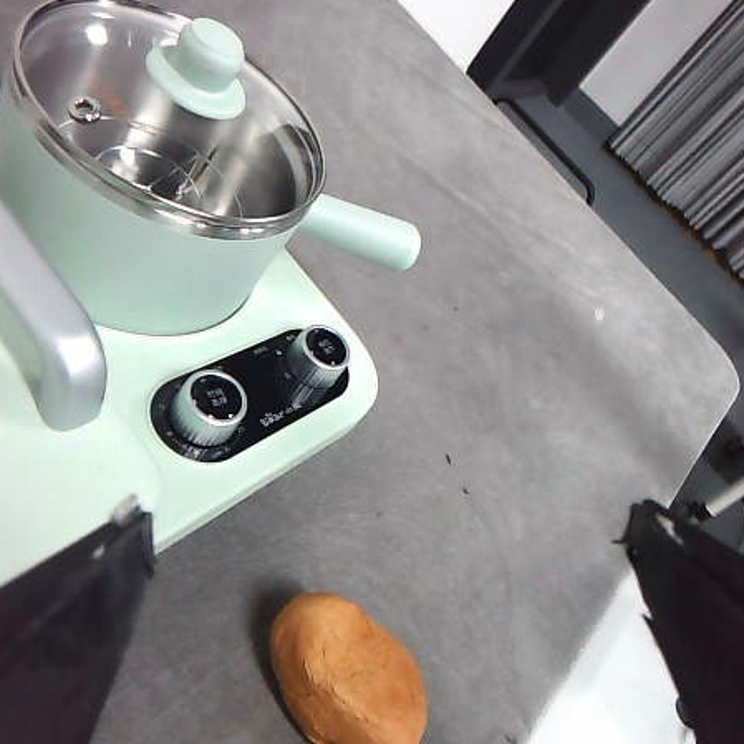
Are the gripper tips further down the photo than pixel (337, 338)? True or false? true
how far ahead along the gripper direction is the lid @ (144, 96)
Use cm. 27.3cm
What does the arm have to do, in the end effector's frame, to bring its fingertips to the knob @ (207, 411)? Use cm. 9.1cm left, then 8.7cm down, then 22.7cm forward
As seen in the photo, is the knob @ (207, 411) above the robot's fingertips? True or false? true
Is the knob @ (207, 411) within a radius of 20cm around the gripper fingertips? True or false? false
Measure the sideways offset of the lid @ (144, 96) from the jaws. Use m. 0.118m left
